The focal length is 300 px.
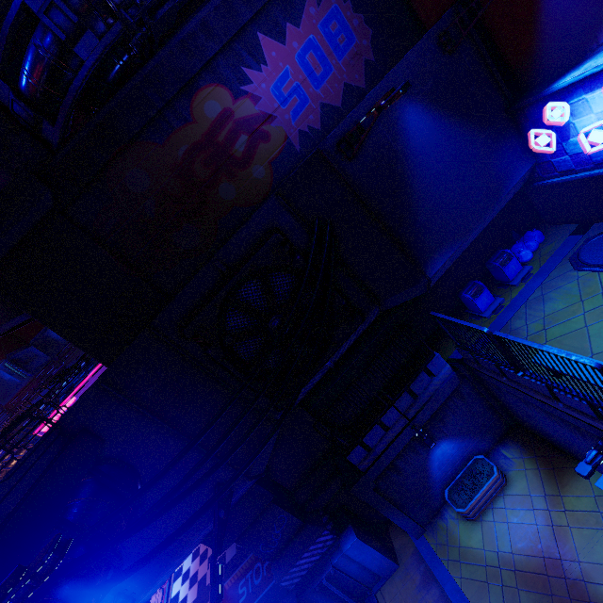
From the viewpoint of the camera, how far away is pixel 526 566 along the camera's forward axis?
375 inches

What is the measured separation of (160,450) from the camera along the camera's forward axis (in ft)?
28.6

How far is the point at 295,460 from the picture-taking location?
1251cm

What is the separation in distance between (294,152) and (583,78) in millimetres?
7982

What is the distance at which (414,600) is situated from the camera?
435 inches

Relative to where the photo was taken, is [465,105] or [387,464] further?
[387,464]

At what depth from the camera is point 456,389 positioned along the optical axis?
11.5 m

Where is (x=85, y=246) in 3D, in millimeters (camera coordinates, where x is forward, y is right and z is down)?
(9344, -6701, -1708)

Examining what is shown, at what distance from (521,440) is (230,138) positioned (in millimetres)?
15702

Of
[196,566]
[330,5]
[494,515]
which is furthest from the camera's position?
[196,566]

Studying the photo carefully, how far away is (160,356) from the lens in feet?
30.5

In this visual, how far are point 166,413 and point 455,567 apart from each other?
453 inches

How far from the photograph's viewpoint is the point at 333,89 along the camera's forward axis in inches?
414

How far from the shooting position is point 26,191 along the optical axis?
28.0 ft

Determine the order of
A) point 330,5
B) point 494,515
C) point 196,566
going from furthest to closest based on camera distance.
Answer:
point 196,566, point 494,515, point 330,5

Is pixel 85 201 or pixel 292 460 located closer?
pixel 85 201

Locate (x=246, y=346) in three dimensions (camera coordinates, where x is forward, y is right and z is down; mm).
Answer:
(9789, -1790, 1453)

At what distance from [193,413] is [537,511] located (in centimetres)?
1195

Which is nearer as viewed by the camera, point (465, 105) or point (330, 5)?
point (465, 105)

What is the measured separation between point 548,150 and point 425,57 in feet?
16.3

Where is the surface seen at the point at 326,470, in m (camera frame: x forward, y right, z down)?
(12.66, 1.05, 7.10)

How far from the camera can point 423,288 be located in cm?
1059

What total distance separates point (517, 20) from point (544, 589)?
1635 centimetres
